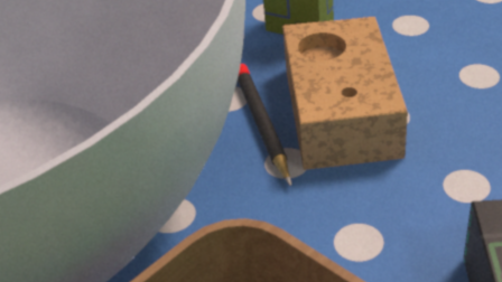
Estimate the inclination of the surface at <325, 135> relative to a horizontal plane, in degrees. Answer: 90
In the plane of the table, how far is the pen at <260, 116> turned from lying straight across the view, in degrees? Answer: 75
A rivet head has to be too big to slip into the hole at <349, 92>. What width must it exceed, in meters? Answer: 0.007
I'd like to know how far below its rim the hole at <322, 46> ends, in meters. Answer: 0.008
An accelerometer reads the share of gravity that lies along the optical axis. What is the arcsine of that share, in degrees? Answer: 41
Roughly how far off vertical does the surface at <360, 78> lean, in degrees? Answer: 90
